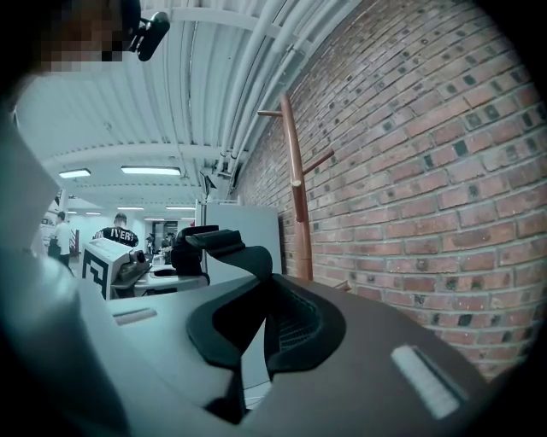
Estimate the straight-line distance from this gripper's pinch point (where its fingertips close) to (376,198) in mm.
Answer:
477

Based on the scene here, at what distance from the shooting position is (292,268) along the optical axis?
860 millimetres

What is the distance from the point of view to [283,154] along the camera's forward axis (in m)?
0.973

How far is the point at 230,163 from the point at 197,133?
746 millimetres

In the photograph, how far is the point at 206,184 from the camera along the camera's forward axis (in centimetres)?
268.8

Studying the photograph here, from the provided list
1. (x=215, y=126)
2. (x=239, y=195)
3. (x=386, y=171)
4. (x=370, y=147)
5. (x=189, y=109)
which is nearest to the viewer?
(x=386, y=171)

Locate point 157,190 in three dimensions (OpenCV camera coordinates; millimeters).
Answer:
(-3590, -772, 3178)

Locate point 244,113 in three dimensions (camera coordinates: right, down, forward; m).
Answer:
(-0.288, -1.030, 1.091)

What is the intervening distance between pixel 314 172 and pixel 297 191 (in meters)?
0.547

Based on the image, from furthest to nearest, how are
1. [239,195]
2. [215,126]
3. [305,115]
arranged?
[239,195] > [215,126] > [305,115]

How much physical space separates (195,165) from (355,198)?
10.303 feet

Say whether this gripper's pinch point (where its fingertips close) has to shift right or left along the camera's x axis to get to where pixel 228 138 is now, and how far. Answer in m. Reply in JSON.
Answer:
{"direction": "left", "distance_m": 0.553}

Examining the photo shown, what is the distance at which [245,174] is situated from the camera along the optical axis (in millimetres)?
2123

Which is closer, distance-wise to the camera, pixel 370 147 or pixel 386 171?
pixel 386 171

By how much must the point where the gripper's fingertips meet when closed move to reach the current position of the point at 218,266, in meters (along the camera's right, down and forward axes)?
(-0.308, 0.241, 0.572)

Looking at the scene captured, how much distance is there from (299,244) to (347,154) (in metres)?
0.473

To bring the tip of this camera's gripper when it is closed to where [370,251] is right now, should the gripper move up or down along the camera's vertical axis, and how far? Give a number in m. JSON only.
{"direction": "down", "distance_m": 0.079}

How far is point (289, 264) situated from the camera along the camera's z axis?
0.895 metres

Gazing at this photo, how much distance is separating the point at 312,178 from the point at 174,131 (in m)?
2.255

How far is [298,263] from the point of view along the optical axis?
0.814ft

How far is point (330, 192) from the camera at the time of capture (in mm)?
580

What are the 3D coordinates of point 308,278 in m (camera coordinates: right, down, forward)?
(0.070, 0.125, 0.236)

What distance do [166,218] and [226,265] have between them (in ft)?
14.070

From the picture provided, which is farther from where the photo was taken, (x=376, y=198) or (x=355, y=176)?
(x=355, y=176)

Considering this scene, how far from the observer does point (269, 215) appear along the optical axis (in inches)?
35.28

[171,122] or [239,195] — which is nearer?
[171,122]

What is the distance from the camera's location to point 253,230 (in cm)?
82.1
